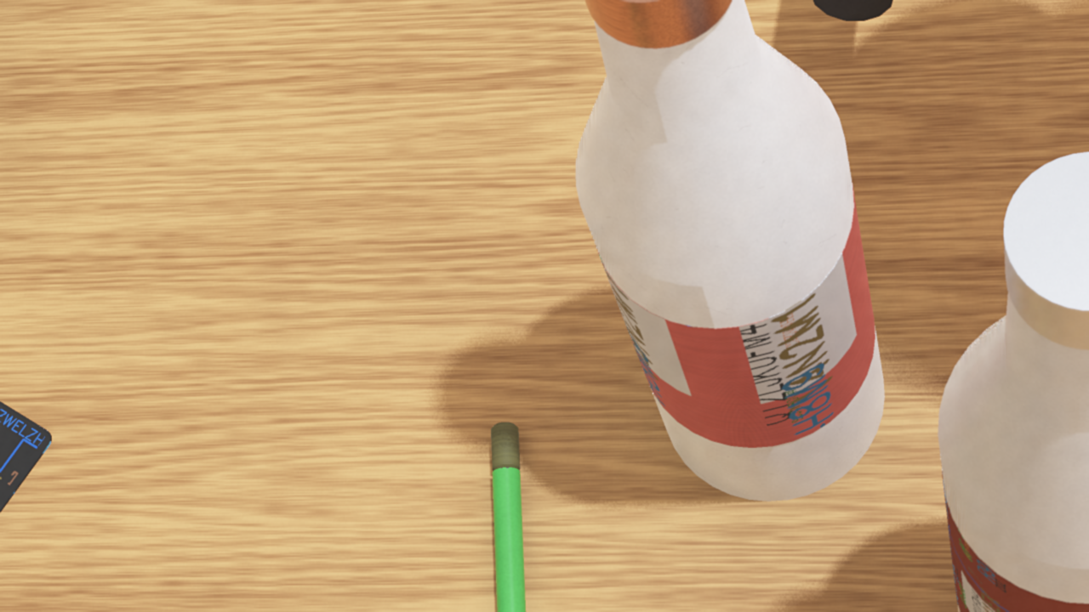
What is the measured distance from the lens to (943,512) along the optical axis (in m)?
0.648

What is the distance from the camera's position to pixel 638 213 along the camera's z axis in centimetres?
52.5

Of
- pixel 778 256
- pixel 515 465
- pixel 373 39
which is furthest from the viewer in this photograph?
pixel 373 39

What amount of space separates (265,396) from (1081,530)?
282 millimetres

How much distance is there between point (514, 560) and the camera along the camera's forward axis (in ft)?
2.154

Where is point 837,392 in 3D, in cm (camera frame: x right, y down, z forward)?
(7.2, 2.1, 61.0)

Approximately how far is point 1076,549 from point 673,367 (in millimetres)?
127

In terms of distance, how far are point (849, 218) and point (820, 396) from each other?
0.065 m

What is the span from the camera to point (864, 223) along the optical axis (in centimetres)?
68.6

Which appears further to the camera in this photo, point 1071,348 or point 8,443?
point 8,443

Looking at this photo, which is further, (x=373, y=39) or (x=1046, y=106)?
(x=373, y=39)

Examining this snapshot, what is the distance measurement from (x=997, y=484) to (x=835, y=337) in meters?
0.102

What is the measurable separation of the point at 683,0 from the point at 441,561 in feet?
0.819

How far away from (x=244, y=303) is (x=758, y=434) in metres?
0.173

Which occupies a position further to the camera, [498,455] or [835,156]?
[498,455]

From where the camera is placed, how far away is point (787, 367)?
580 mm

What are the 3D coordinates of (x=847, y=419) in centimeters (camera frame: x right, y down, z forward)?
(7.7, 2.9, 62.9)

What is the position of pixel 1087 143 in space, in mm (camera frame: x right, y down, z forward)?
(150, -45, 683)

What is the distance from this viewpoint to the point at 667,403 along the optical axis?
62.1 centimetres

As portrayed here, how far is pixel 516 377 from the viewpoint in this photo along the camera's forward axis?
686 millimetres

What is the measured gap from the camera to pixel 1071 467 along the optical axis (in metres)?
0.472

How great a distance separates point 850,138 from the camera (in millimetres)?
697

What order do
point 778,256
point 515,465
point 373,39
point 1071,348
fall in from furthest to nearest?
point 373,39
point 515,465
point 778,256
point 1071,348
